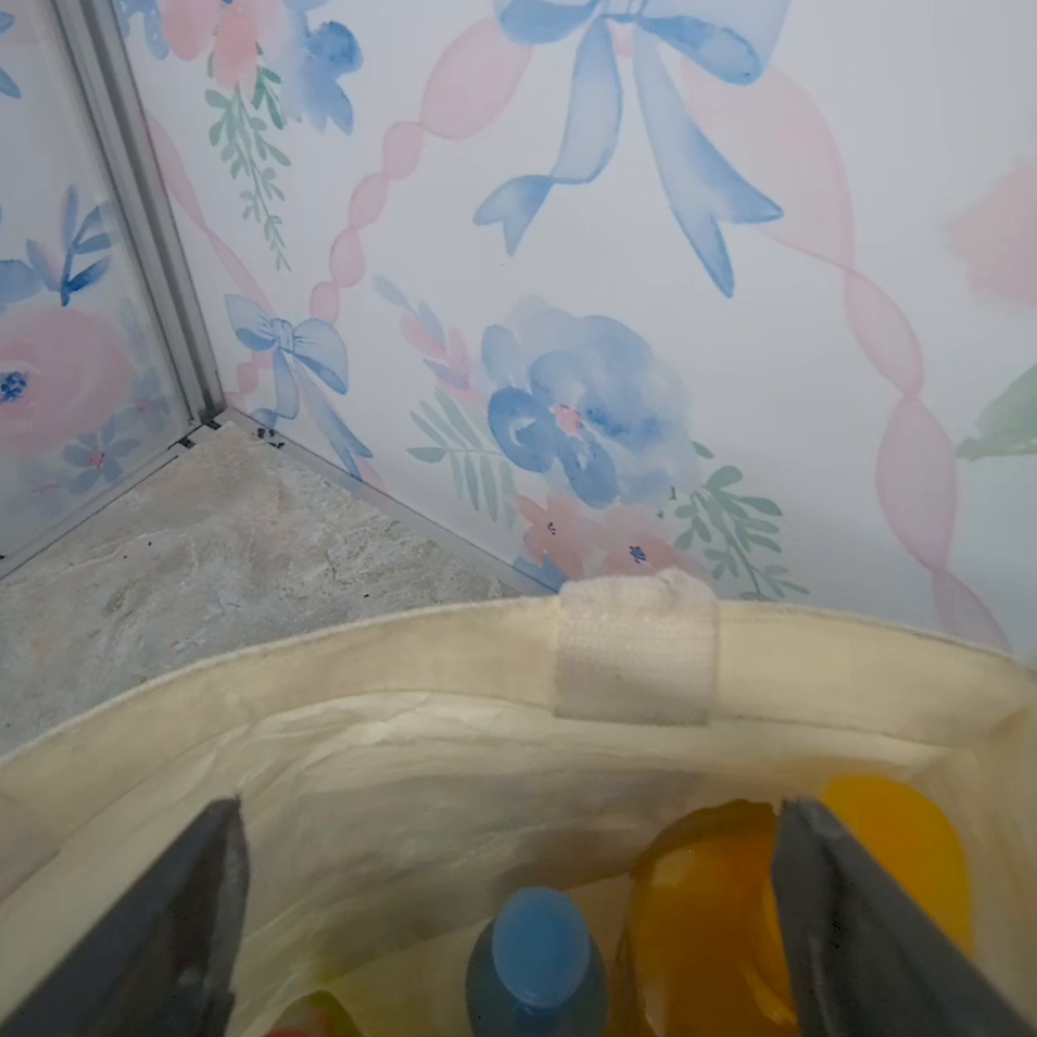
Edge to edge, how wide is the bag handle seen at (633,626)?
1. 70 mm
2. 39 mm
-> 2
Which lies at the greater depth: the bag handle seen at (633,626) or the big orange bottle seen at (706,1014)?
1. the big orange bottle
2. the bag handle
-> 1
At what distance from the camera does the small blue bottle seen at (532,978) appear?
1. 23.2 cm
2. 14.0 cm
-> 1
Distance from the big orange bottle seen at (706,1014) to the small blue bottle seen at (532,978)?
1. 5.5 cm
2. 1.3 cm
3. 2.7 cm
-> 1
